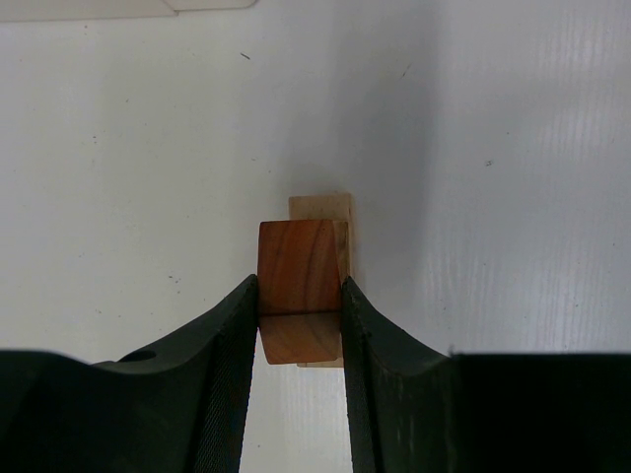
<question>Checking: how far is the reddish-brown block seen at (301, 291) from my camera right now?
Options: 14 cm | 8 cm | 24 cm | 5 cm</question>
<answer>14 cm</answer>
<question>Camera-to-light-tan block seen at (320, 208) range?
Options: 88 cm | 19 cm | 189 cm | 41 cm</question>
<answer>19 cm</answer>
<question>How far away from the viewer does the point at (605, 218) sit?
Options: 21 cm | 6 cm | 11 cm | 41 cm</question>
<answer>21 cm</answer>
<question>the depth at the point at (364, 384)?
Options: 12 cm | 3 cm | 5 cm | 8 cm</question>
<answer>8 cm</answer>
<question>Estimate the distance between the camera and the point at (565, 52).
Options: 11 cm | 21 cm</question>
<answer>21 cm</answer>
